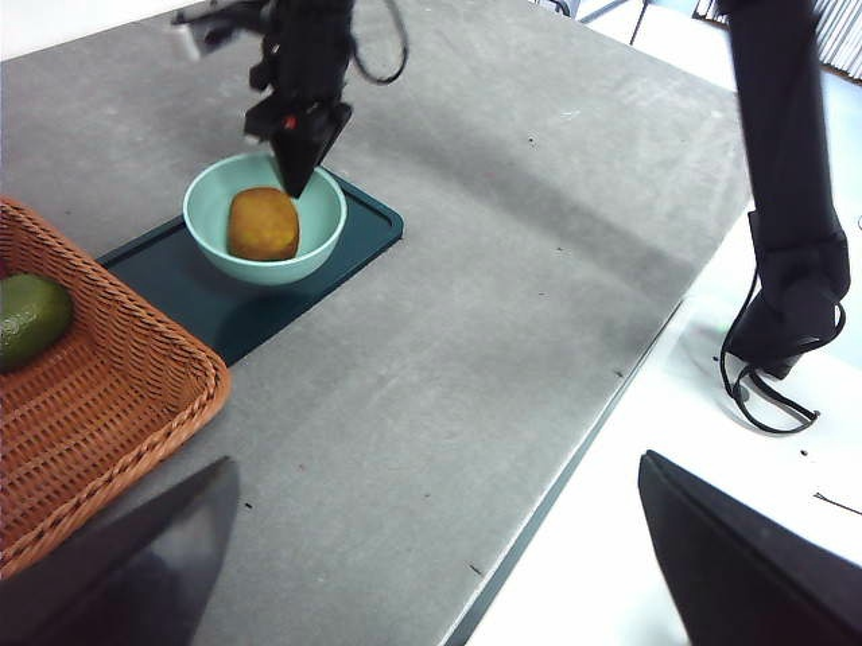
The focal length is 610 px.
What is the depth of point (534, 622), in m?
0.393
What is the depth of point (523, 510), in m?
0.440
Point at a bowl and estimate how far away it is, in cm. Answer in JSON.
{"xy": [321, 205], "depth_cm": 54.2}
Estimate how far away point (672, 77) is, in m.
0.931
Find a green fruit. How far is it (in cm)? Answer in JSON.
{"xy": [34, 303], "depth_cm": 42.9}
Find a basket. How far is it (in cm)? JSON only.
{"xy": [124, 389], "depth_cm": 44.8}
